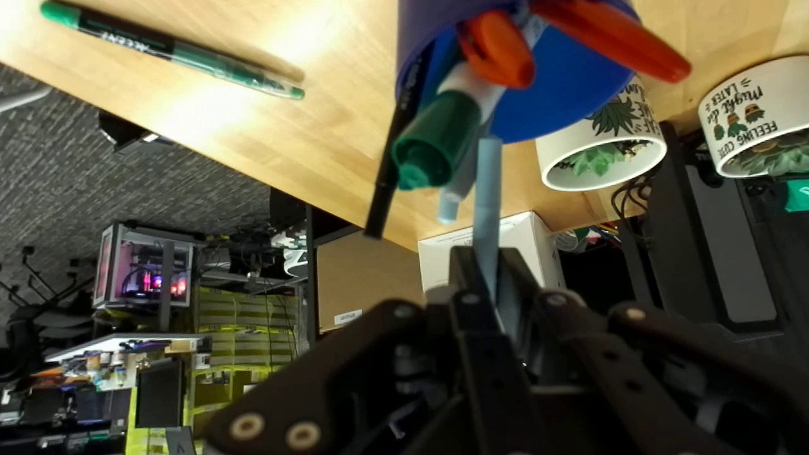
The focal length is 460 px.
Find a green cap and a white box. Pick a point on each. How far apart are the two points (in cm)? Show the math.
Green cap: pixel (431, 146), depth ≈ 11.5 cm
White box: pixel (526, 236), depth ≈ 55.1 cm
Gap across the image ≈ 14.1 cm
Depth gap = 55.1 - 11.5 = 43.6 cm
Distance = √(gap across the image² + depth gap²) = √(14.1² + 43.6²) = 45.8 cm
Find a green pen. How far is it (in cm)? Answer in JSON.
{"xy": [144, 40], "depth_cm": 23.9}
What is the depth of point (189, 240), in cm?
336.8
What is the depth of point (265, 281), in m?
3.58
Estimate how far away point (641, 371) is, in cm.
9.1
